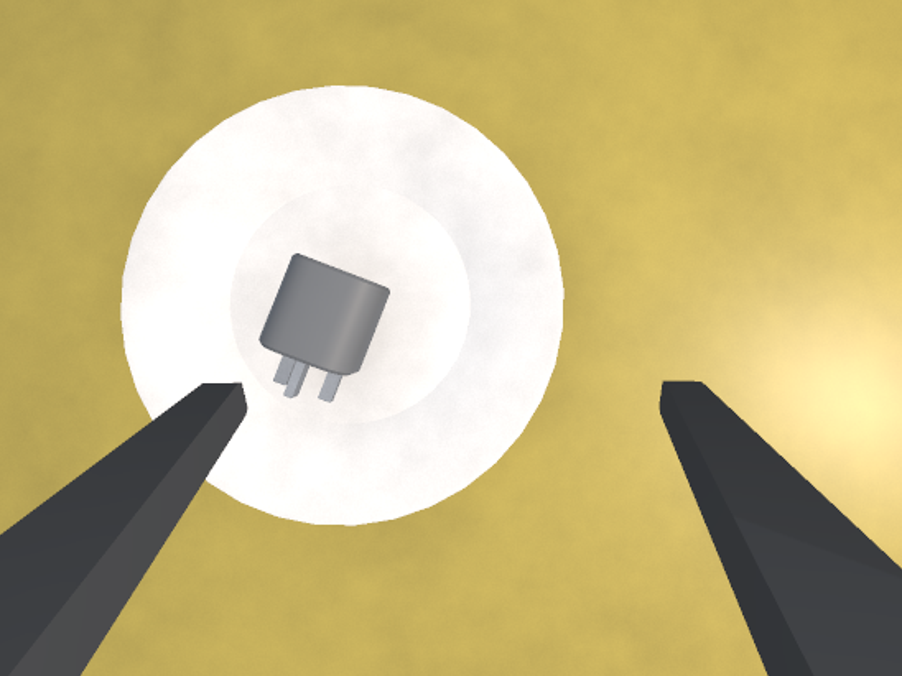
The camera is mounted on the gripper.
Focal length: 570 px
Projected onto the approach axis, the distance from the fingertips to the plate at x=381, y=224 comes to 168 millimeters.
The Euclidean distance from the gripper fingertips to the point at x=206, y=336 is 197 millimeters.
Right now, the plug is 133 millimeters from the gripper tips.
Seen from the wrist camera, the plate is offset from the fingertips by 47 millimeters left.
To face the point at x=897, y=61 head-on, the arm should shift in its camera frame up.
The lateral move that lines the hand up with the point at x=897, y=61 is 213 millimeters right.
